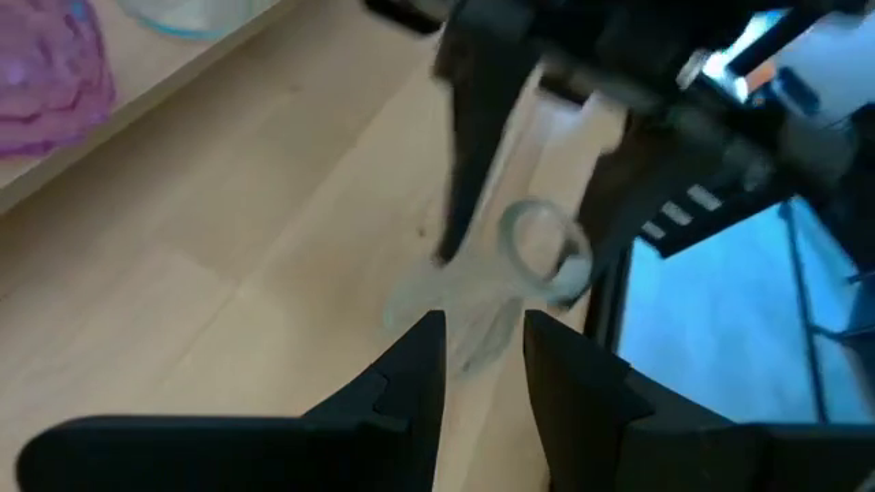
Q1. Would you say the pink vase near 56,79 is less than 0.1 m from the gripper's fingertips?
A1. No

